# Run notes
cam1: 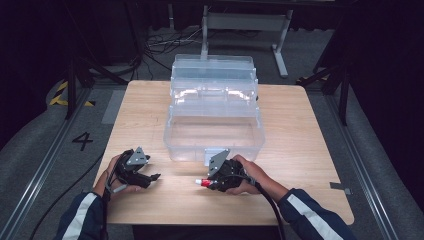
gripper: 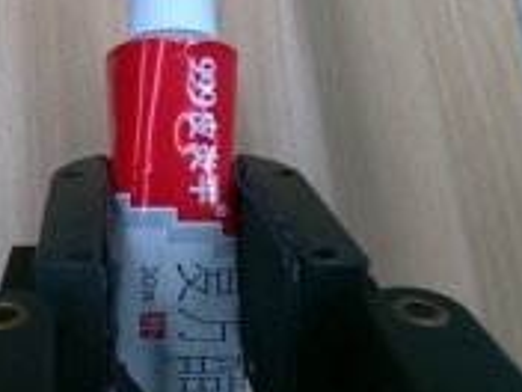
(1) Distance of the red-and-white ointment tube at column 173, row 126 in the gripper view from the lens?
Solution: The red-and-white ointment tube at column 173, row 126 in the gripper view has a depth from the camera of 9.2cm.
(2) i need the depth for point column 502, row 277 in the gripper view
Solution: Point column 502, row 277 in the gripper view has a depth from the camera of 15.2cm.
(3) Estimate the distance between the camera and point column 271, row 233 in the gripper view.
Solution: Point column 271, row 233 in the gripper view is at a depth of 8.4cm.
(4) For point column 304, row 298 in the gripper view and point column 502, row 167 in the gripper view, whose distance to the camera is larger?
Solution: Looking at point column 304, row 298 in the gripper view and point column 502, row 167 in the gripper view, the one further back is point column 502, row 167 in the gripper view.
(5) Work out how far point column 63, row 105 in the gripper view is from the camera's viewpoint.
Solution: The camera's distance to point column 63, row 105 in the gripper view comes out to 13.6cm.
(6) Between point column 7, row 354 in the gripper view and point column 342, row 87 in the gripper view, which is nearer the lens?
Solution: Of point column 342, row 87 in the gripper view and point column 7, row 354 in the gripper view, the lower depth value goes to point column 7, row 354 in the gripper view.
